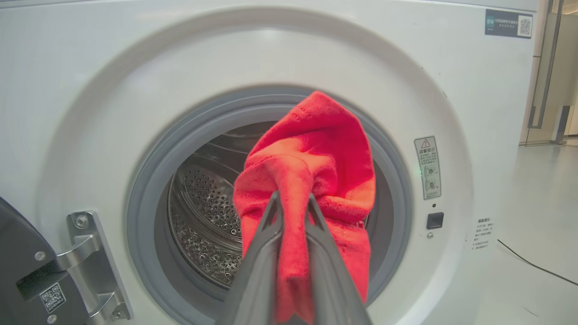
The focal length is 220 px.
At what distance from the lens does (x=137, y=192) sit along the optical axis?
0.624ft

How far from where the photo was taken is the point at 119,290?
0.22 metres

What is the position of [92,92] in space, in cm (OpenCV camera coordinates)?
(-14.9, -6.1, 16.0)

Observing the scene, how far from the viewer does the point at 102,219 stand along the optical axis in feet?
0.62

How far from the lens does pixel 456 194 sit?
231mm

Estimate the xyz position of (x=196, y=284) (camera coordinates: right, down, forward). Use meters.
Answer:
(-0.115, 0.140, 0.268)

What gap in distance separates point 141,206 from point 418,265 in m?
0.31

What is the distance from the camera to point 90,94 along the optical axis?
0.523 feet

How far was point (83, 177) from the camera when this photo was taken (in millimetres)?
177

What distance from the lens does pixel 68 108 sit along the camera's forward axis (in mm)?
157

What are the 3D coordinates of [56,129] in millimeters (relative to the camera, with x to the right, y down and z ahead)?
(-176, -33, 157)

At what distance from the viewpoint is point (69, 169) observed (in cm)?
17.2

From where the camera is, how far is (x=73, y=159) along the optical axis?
0.560ft

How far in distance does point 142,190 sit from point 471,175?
1.046 feet

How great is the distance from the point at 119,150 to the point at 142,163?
0.066ft

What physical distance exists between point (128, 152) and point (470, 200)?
13.08 inches

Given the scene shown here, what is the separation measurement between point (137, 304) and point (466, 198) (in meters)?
0.37

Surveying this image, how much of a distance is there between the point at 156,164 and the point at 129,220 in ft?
0.20
